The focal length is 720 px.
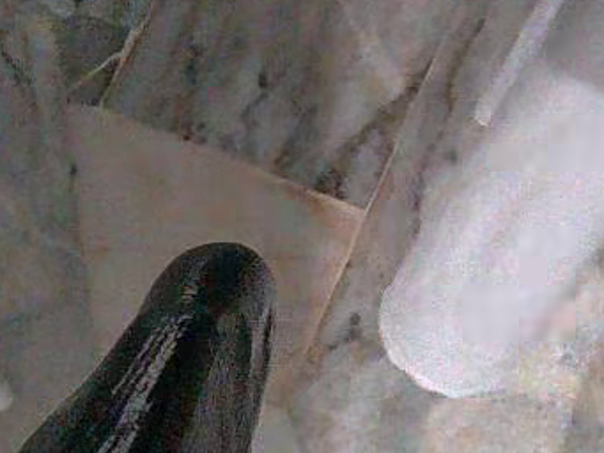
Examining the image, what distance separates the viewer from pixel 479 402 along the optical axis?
0.628m

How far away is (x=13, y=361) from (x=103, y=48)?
333 mm

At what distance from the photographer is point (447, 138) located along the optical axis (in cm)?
70.5

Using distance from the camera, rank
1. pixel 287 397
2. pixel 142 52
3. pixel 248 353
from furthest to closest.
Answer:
pixel 142 52 → pixel 287 397 → pixel 248 353

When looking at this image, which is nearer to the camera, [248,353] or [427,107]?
[248,353]

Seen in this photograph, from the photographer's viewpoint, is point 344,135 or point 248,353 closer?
point 248,353

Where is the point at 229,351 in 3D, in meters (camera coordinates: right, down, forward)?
(-0.008, 0.014, 0.079)

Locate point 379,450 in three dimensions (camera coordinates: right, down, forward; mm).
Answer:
(70, 203, 637)

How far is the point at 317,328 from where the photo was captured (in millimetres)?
678

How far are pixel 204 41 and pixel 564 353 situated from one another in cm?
48.4

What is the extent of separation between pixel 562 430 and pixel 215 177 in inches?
16.25

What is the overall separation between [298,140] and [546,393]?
0.344m

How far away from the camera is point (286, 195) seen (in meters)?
0.719

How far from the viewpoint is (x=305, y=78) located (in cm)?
74.8

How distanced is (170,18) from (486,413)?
1.711 ft

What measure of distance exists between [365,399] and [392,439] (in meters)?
0.044

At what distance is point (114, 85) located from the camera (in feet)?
2.582

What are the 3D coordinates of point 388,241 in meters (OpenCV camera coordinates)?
(0.084, 0.015, 0.688)

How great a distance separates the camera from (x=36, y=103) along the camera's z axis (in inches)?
31.34

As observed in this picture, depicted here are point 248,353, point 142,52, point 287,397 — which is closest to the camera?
point 248,353

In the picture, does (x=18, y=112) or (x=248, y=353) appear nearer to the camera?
(x=248, y=353)

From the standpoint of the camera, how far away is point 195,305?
8.1 centimetres

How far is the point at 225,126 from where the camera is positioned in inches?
29.55
